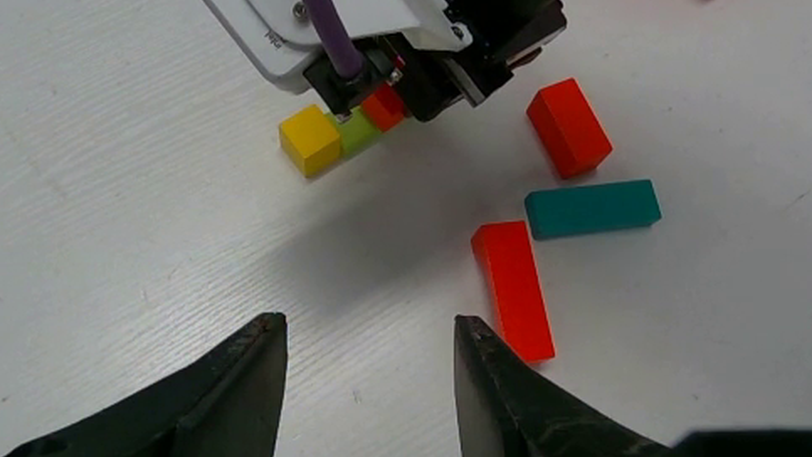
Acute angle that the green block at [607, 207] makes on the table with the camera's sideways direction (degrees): 10
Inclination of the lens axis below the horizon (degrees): 70
